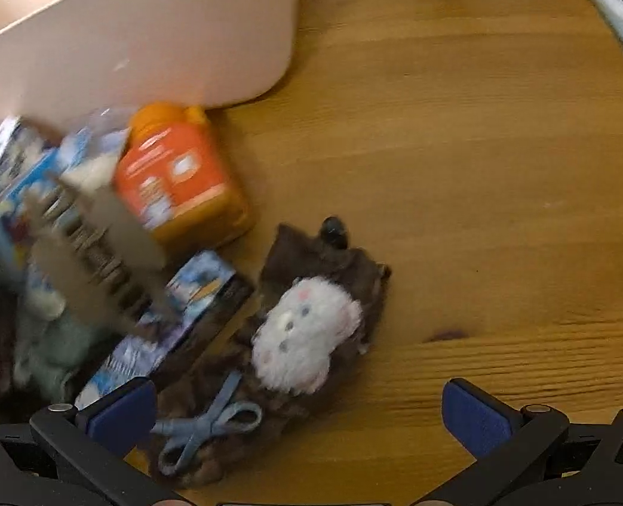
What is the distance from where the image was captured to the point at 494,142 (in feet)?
0.642

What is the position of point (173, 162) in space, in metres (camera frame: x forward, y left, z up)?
(0.191, 0.061, 0.041)

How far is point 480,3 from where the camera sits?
0.227 m

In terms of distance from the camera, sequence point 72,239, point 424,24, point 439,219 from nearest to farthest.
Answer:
point 72,239 < point 439,219 < point 424,24

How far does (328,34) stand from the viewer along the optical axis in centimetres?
24.1

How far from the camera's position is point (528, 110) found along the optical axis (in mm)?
198

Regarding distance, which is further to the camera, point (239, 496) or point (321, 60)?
point (321, 60)

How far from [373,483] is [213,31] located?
0.193 meters

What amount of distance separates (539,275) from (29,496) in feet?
0.614

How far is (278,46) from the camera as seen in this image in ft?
0.646

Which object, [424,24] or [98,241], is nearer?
[98,241]

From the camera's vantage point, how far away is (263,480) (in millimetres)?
170

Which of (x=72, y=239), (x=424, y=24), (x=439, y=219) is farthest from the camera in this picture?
(x=424, y=24)

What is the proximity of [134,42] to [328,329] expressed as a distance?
0.135 meters

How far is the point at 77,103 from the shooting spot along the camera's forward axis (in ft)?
0.603

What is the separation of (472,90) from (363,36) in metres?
0.072

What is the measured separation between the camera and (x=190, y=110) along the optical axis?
0.677ft

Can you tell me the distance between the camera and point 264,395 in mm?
155

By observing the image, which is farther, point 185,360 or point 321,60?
point 321,60

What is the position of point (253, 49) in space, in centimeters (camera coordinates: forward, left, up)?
(18.5, 2.6, 9.2)

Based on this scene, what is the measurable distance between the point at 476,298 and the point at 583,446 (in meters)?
0.106

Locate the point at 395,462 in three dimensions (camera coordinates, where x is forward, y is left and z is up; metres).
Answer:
(0.162, -0.034, -0.082)

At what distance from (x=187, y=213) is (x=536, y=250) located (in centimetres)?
15.0
